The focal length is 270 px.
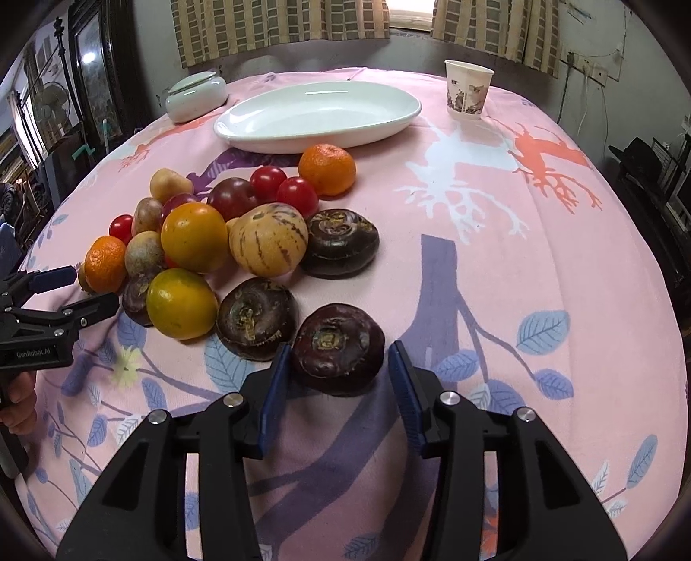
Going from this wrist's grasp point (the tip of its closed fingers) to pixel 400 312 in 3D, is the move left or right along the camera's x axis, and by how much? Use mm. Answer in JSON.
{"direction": "right", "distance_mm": 30}

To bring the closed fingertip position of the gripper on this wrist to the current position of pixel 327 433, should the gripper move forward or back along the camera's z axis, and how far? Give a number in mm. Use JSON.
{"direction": "back", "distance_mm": 26}

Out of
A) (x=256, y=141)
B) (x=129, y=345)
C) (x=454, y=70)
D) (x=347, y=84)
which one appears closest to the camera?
(x=129, y=345)

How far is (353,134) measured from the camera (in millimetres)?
204

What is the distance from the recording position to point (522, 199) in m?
0.181

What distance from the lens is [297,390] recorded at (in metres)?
0.116

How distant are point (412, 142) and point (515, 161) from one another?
0.116 m

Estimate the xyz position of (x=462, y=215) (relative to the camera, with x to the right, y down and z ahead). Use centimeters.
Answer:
(8.8, -4.8, 17.5)

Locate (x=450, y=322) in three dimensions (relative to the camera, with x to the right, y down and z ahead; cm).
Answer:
(5.7, 2.1, 13.1)

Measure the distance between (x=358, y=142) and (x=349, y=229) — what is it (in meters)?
0.122

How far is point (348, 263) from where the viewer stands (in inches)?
5.56

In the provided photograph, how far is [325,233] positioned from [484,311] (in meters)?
0.098

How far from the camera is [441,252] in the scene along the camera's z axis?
158 mm

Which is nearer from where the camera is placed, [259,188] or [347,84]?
[259,188]

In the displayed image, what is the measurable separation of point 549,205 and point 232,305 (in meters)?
0.254

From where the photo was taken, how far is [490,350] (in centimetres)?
11.9

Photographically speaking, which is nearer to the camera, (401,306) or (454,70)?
(401,306)

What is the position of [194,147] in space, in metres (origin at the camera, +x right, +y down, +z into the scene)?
(-0.205, -0.187, 0.293)

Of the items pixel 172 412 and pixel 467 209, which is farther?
pixel 467 209

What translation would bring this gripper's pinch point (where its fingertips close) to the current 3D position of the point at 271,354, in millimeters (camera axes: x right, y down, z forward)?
(-35, -2, -10)

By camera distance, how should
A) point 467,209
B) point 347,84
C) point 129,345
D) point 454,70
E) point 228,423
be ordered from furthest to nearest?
point 347,84, point 454,70, point 467,209, point 129,345, point 228,423

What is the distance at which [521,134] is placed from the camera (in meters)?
0.260

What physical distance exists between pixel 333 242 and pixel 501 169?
195 mm

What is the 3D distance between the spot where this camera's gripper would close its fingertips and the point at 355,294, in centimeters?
3.5

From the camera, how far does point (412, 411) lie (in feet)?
0.246

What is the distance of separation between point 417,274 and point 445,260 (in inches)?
0.88

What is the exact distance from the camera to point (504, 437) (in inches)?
2.37
